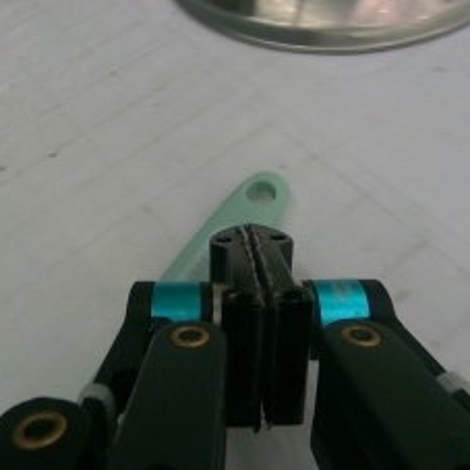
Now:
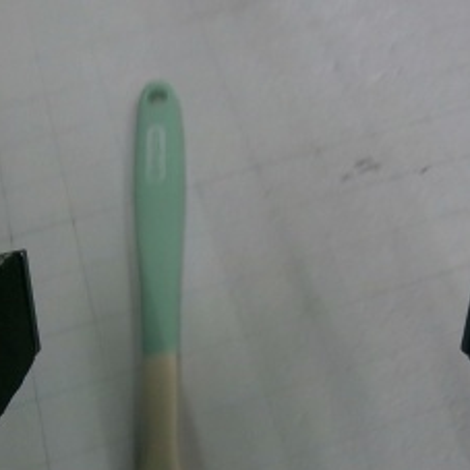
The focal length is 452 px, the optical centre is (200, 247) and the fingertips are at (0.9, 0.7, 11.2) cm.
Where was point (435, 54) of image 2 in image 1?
[63, 49]
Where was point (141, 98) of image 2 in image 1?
out of view
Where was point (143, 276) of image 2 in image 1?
out of view
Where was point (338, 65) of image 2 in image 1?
out of view
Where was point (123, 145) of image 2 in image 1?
out of view
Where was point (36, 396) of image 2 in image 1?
out of view
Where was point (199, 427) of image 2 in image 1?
out of view
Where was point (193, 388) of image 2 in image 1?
out of view
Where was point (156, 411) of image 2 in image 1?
out of view
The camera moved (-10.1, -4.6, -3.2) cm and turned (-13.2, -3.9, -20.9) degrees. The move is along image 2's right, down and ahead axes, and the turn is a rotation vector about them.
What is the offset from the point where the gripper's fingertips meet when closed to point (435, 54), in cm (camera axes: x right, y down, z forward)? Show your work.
Match in image 1: (63, 49)
Lens distortion: small
With the camera's turn undone = (63, 49) rotated by (13.2, 3.9, 20.9) degrees = (188, -124)
Disparity in x = 188 − 435 = -247 px
Pixels from centre = 188 − 200 = -12 px
Depth = (focal length × move right − pixels from centre × move ahead) / disparity = (452 × (-10.1) − (-12) × (-3.2)) / (-247) = (-4565.2 − 38.4) / (-247) = -4603.6 / (-247) = 18.6 cm
Right of the camera ≈ 9.8 cm
Down from the camera ≈ -8.1 cm
Offset = (right, down, depth) − fingertips = (9.8, -8.1, 18.6) − (0.9, 0.7, 11.2) = (8.9, -8.8, 7.4) cm
Is that point where the fingertips would close? no
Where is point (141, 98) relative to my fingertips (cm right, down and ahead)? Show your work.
Match in image 1: out of view, so can't triangulate
Depth ≈ 18.0 cm
Right of the camera = (x − centre x) × depth / focal length = (141 − 200) × 18.0 / 452 = -2.3 cm
Down from the camera = (y − centre y) × depth / focal length = (98 − 247) × 18.0 / 452 = -5.9 cm
Offset = (right, down, depth) − fingertips = (-2.3, -5.9, 18.0) − (0.9, 0.7, 11.2) = (-3.2, -6.6, 6.8) cm
Is that point where the fingertips would close? no
